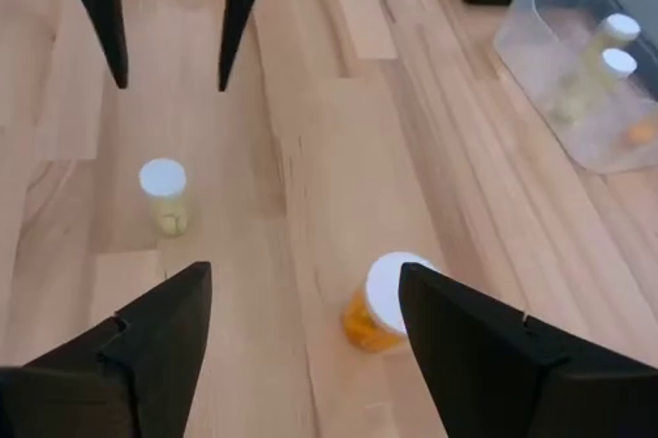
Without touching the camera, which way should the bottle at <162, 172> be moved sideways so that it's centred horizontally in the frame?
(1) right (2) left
1

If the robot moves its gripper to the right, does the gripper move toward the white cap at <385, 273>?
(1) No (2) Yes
2

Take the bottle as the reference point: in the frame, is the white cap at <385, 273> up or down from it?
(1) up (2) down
2

